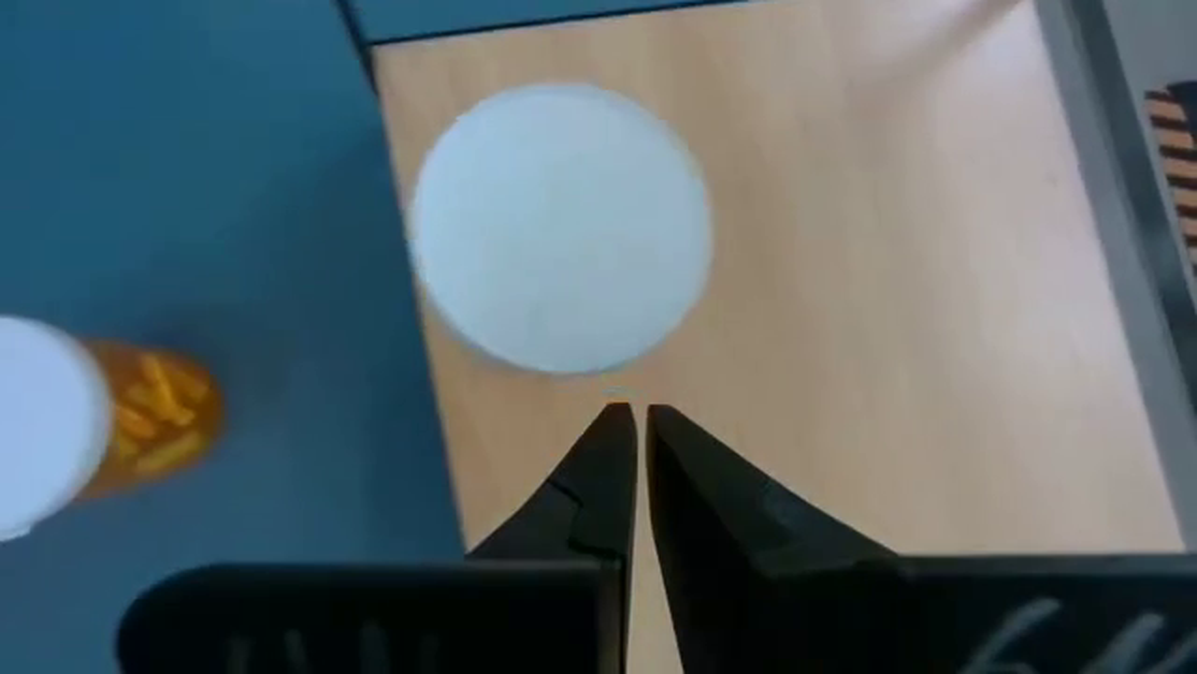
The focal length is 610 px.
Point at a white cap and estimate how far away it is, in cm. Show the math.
Pixel: (57, 405)
Edges: (56, 330), (56, 512)
Size in pixels = 512 - 330 = 182 px
Real size ≈ 3.7 cm
Distance = focal length · real size / size in pixels = 610 · 3.7 / 182 = 12.4 cm
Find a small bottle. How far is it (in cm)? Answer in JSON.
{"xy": [109, 405], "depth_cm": 12.9}
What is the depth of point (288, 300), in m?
0.19
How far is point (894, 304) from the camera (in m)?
0.17
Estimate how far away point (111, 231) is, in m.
0.18
